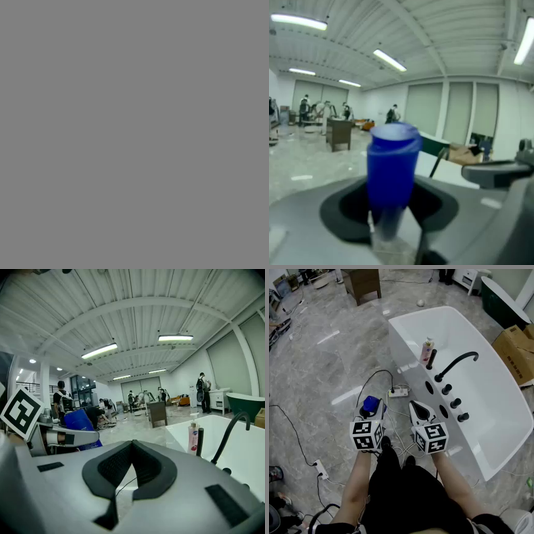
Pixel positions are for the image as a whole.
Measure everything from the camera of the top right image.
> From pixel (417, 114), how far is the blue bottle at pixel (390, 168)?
3.76 m
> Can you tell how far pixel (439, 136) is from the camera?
3.16 m
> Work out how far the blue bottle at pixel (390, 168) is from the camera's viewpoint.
0.06 m
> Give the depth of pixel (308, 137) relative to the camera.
2.05 m
